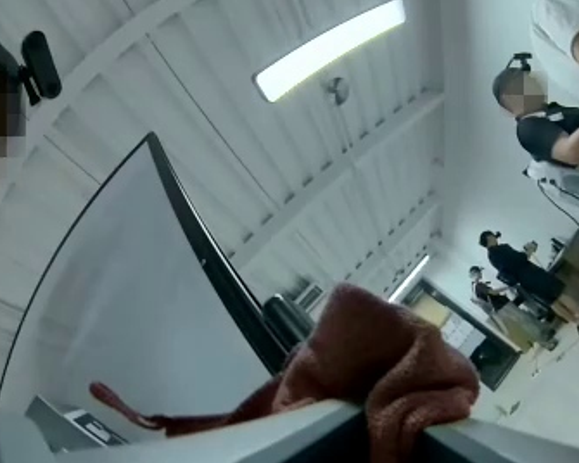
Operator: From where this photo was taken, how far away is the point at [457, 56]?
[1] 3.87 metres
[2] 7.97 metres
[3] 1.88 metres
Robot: [3] 1.88 metres
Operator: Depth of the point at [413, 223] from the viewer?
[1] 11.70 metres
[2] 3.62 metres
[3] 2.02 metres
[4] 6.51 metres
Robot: [2] 3.62 metres
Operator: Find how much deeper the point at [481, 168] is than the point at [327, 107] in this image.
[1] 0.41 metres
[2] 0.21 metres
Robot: [1] 0.41 metres
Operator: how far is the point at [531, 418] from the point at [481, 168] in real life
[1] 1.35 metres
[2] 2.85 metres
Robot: [2] 2.85 metres
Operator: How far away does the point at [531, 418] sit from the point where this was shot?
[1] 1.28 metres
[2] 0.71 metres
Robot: [1] 1.28 metres
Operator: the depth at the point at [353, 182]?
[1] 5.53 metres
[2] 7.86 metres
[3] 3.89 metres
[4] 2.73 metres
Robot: [4] 2.73 metres
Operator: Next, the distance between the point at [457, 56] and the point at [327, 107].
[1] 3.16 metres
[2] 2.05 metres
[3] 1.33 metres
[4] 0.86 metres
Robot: [3] 1.33 metres
